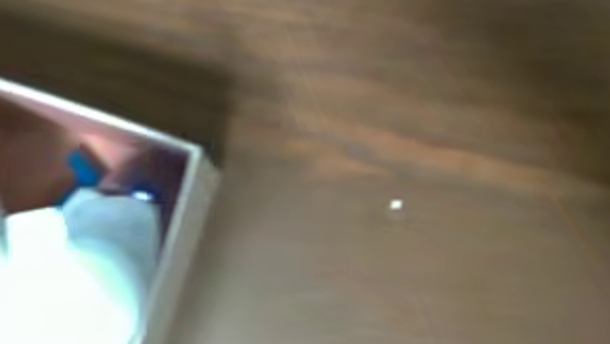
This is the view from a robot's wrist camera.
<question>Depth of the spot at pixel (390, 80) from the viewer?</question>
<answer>37.2 centimeters</answer>
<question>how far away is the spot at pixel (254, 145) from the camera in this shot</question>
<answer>36.5 centimeters</answer>
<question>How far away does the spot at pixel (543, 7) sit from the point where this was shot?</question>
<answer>38.0 centimeters</answer>
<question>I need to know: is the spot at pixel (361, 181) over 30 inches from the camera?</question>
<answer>nope</answer>
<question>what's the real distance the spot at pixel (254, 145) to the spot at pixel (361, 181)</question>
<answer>6.0 centimeters</answer>
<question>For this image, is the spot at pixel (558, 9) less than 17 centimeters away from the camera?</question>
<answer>nope</answer>
